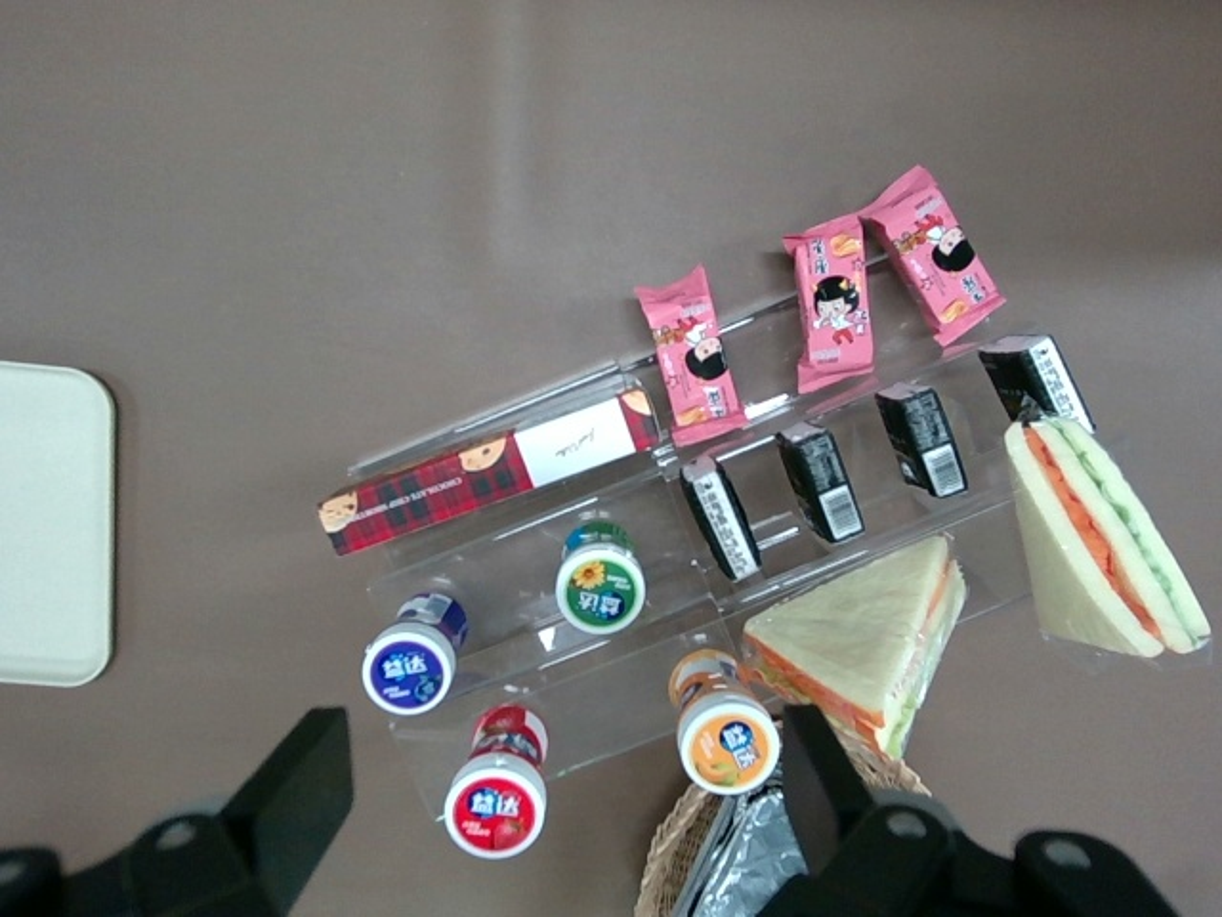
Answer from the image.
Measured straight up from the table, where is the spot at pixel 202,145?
0.000 m
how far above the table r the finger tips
0.456 m
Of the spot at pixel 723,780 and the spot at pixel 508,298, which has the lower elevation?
The spot at pixel 508,298
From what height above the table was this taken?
0.603 m
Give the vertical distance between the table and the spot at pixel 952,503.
0.135 m
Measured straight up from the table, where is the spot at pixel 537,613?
0.036 m
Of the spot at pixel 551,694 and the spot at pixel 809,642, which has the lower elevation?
The spot at pixel 551,694
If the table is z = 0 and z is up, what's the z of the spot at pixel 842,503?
0.139 m
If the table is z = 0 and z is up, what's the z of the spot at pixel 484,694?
0.091 m
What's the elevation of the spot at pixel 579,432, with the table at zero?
0.110 m
